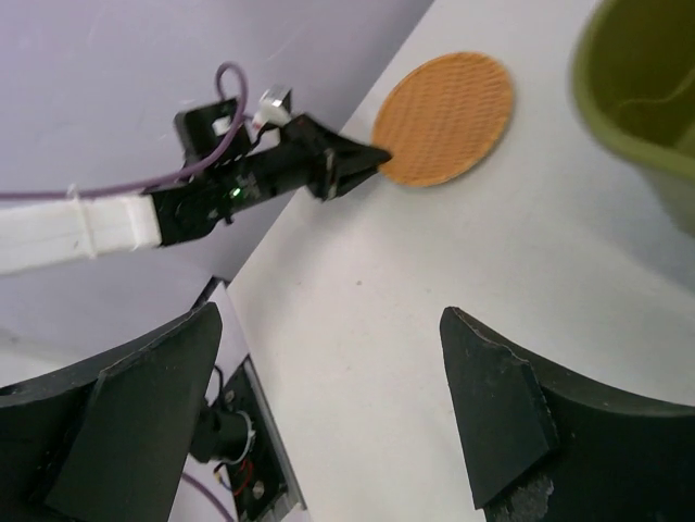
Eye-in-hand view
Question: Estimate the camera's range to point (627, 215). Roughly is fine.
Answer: Around 0.34 m

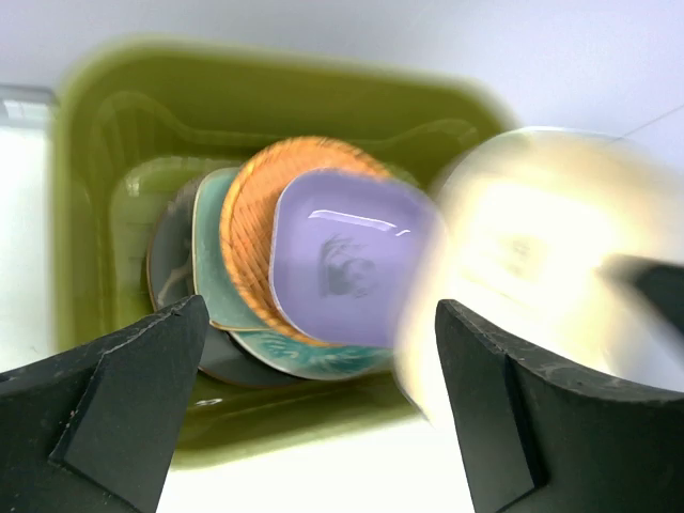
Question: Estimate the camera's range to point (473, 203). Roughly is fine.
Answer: Around 0.20 m

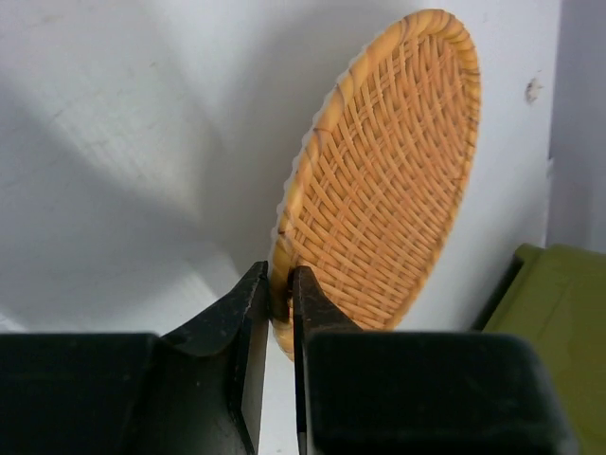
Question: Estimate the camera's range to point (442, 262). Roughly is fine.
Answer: Around 0.30 m

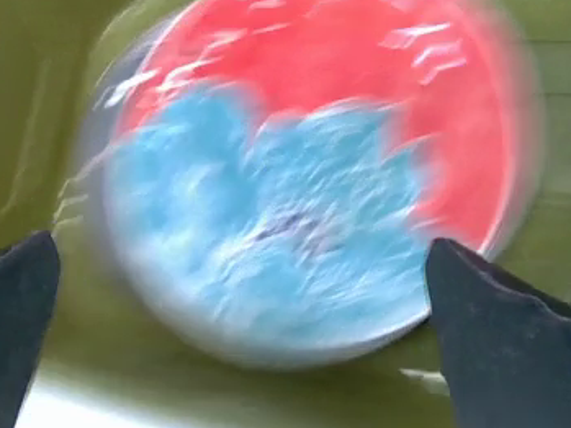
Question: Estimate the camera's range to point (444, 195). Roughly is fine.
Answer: Around 0.31 m

